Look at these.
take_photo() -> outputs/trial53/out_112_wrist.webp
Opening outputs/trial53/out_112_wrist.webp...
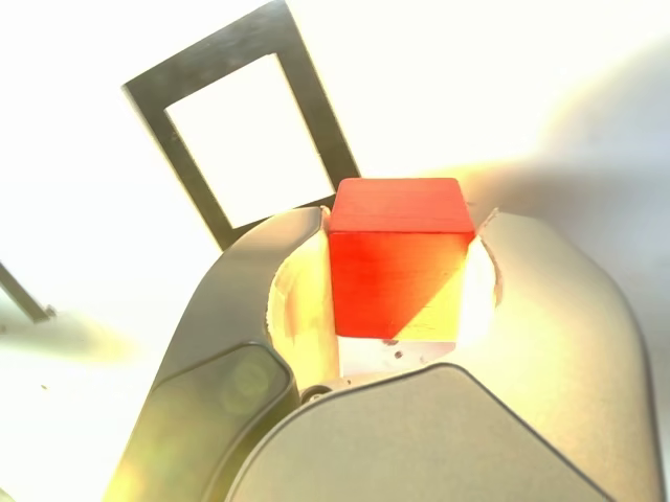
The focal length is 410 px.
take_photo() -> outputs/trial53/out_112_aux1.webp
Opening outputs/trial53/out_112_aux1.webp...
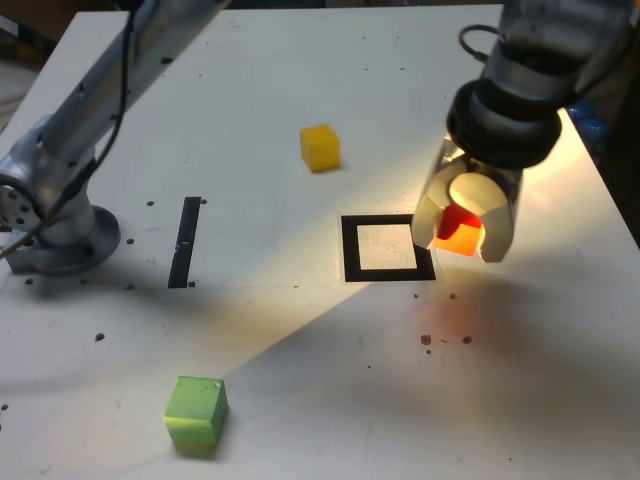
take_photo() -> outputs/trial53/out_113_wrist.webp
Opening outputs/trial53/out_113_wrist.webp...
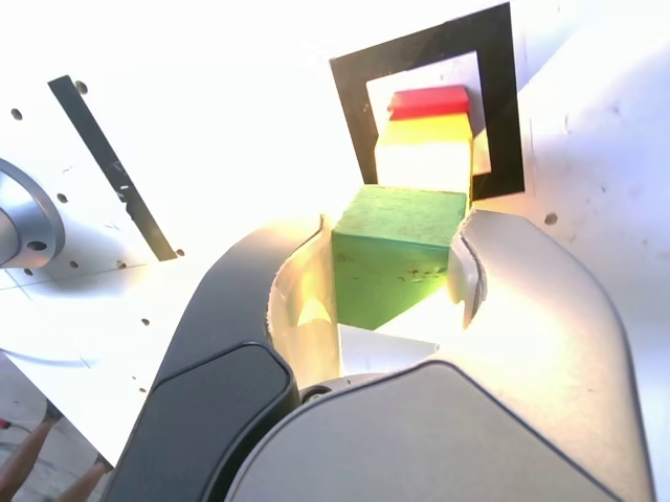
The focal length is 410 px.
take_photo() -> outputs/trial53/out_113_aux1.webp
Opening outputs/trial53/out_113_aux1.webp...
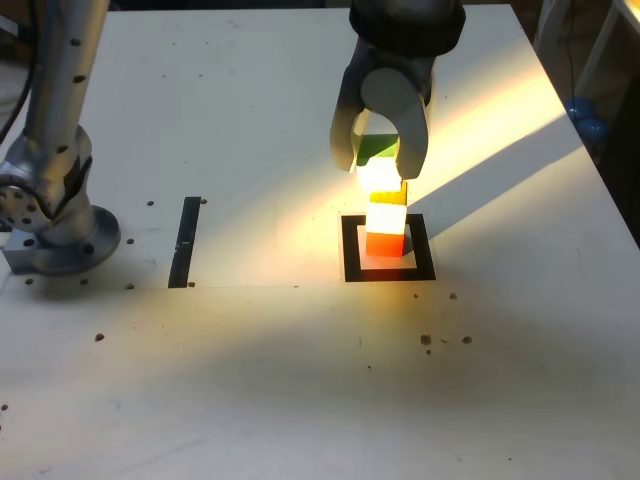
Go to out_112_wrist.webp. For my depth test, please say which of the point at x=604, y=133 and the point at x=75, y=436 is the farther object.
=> The point at x=75, y=436.
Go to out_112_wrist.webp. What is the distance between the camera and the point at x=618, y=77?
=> 156 mm.
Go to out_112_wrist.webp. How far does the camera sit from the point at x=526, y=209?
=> 188 mm.
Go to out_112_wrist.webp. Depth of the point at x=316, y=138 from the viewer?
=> 193 mm.
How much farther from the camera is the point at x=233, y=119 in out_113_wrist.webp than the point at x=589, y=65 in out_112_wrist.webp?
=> 109 mm.
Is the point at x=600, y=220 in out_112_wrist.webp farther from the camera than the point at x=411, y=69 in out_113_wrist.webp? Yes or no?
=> No.
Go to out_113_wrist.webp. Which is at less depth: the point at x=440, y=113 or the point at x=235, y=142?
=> The point at x=440, y=113.
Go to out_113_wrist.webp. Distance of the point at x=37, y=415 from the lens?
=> 2303 mm.
